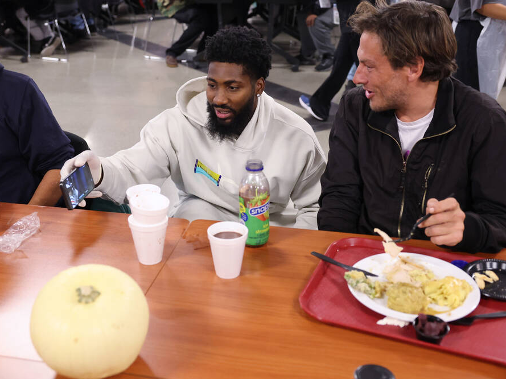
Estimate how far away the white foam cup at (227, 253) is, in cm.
132.0
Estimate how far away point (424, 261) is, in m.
1.276
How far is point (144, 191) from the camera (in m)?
1.451
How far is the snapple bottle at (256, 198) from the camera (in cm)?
144.8
